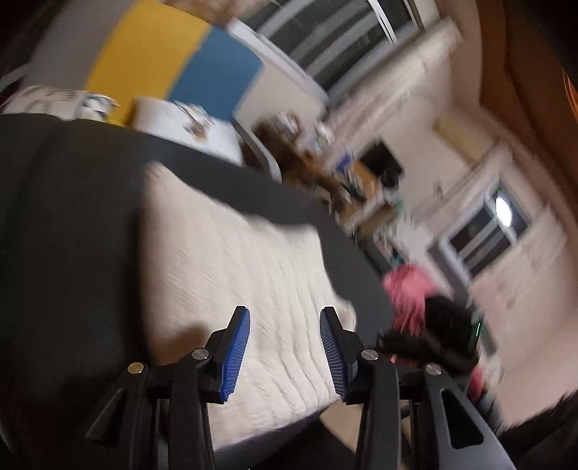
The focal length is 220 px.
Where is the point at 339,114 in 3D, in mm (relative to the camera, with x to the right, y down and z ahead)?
(438, -1074, 1468)

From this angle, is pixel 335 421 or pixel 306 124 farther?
pixel 306 124

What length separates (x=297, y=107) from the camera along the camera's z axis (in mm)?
1377

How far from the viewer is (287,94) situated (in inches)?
48.93

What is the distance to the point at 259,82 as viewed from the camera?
42.41 inches

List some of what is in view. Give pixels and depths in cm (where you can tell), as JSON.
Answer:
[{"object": "folded cream knitted sweater", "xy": [235, 274]}, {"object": "black table", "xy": [72, 216]}, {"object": "cluttered desk", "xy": [322, 172], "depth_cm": 130.0}]

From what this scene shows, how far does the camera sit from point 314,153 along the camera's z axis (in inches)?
55.89

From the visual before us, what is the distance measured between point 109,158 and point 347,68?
1.915 m

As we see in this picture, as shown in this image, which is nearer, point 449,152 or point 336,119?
point 336,119

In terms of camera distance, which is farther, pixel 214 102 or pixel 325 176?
pixel 325 176

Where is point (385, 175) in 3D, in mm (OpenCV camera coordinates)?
(1217, -913, 2356)

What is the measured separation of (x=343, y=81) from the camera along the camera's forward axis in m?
1.391

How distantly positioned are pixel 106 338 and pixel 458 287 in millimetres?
3210

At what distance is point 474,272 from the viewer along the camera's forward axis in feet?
7.110

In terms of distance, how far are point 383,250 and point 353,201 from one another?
3.541 feet

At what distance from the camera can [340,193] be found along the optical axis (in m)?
1.750

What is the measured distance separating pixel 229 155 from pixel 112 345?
846 mm

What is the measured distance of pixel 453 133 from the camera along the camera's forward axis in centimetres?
208.6
